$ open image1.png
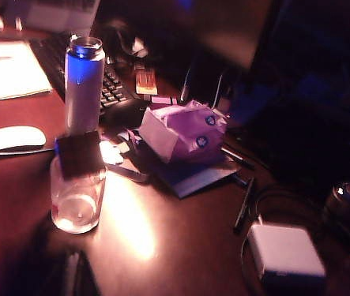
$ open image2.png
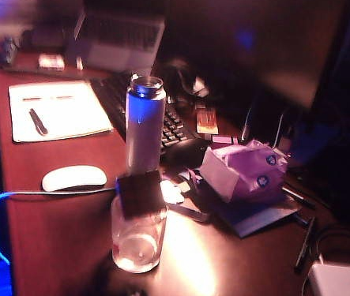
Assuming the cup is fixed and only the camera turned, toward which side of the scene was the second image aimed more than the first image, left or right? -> left
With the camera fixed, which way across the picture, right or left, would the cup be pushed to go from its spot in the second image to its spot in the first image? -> left
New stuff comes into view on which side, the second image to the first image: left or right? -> right
